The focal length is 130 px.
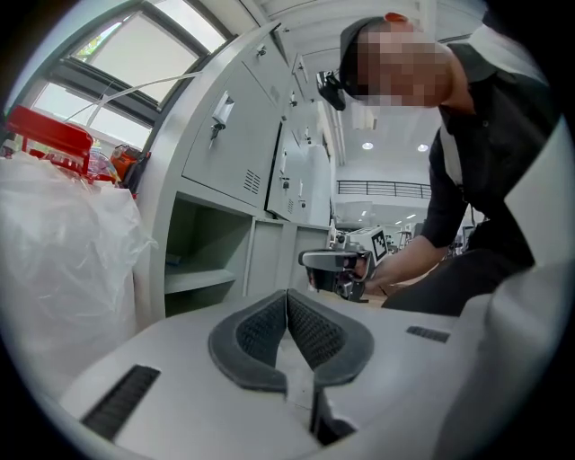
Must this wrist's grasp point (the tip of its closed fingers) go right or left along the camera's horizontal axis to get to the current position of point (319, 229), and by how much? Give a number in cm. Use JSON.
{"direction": "right", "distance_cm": 9.5}

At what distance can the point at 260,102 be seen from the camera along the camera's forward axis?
1.247ft

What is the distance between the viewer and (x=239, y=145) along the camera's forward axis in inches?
13.36

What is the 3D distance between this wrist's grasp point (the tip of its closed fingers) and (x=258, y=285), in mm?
348

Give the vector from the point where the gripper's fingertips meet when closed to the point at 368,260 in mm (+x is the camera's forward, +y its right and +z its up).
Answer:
(115, 144, -9)

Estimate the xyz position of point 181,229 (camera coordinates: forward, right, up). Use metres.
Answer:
(0.565, -0.515, -0.010)

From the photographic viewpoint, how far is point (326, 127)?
4467 mm

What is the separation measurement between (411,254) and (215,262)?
662 millimetres

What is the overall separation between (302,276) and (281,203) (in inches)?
11.74

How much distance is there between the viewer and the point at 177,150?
0.198 meters

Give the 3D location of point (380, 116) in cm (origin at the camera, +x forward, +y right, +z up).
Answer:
(354.4, 346.4, 410.9)

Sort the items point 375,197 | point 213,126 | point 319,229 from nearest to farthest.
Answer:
point 213,126
point 319,229
point 375,197

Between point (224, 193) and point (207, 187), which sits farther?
point (224, 193)

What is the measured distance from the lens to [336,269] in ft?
0.723

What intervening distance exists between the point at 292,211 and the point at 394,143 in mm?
7202

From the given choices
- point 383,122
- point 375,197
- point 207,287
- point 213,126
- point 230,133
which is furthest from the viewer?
point 375,197

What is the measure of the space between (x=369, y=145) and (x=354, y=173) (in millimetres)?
1609

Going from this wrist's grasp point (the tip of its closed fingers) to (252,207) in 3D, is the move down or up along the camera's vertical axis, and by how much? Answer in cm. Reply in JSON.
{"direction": "up", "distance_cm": 11.8}

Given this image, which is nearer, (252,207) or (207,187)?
(207,187)

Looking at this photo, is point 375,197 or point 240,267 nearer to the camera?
point 240,267

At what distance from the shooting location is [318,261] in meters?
0.218

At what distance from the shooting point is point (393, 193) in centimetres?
562.6

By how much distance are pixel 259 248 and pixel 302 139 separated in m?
0.714

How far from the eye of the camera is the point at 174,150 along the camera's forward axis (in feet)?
0.633

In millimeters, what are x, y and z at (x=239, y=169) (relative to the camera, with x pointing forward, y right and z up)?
(353, -132, 164)

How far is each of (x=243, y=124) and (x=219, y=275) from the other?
0.487m

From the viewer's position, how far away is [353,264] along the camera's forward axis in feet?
0.763
